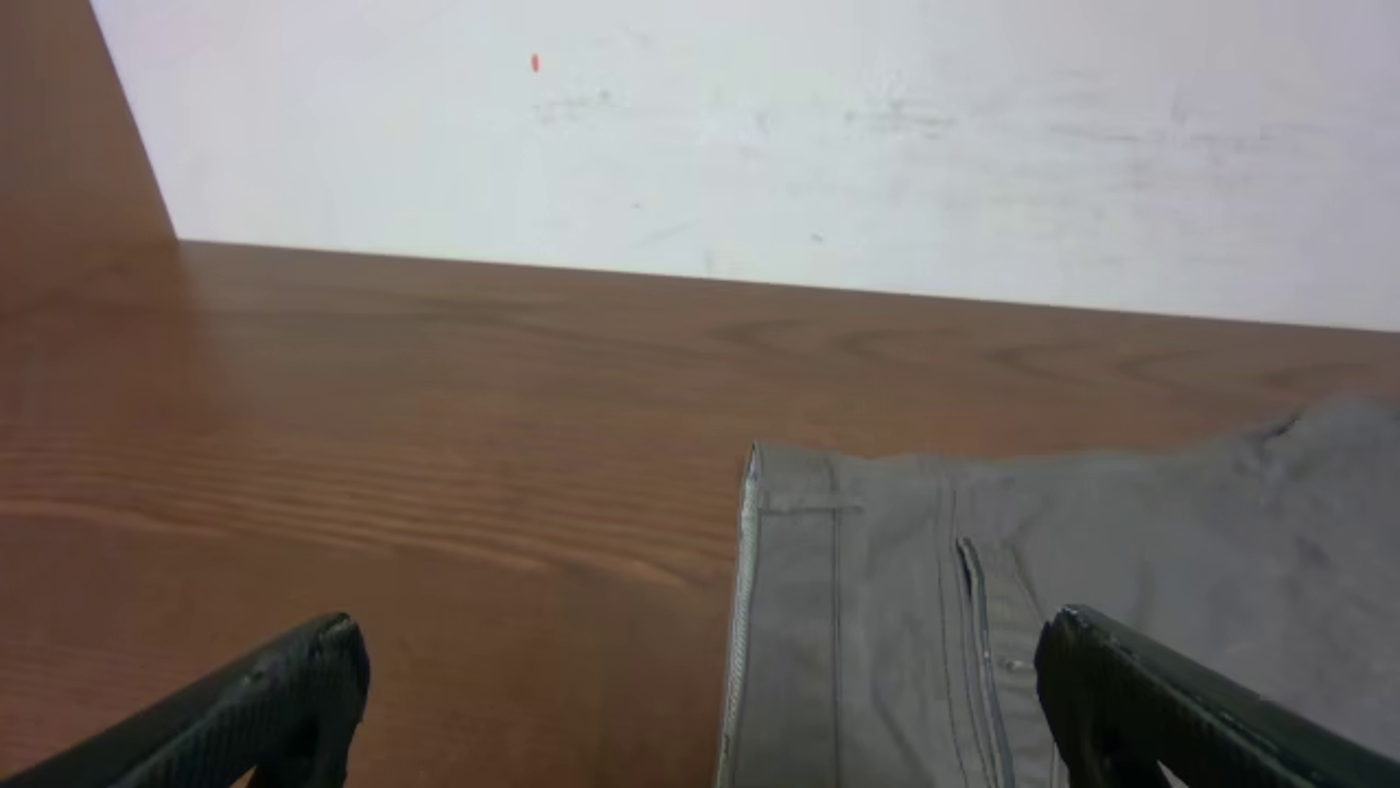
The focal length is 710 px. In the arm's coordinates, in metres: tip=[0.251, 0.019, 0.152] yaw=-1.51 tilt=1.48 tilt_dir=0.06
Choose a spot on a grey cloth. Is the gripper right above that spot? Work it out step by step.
Grey cloth: pixel (915, 557)
Going straight down, the gripper lands: below the image
Offset right in the image ≈ 0.112 m
Offset up in the image ≈ 0.190 m
Image right, in the arm's axes = (cos(yaw), sin(yaw)) = (cos(-1.51), sin(-1.51)) = (0.061, -0.998)
Image up, in the arm's axes = (-sin(yaw), cos(yaw)) = (0.998, 0.061)
Move = offset right × image right + offset up × image up = 0.112 × (0.061, -0.998) + 0.190 × (0.998, 0.061) = (0.196, -0.100) m
Goal = tip + move = (0.251, 0.019) + (0.196, -0.100) = (0.447, -0.081) m
Length of the move = √(0.196² + (-0.100)²) = 0.220 m
Lined up (within 0.02 m)? 0.220 ≥ 0.02, so no
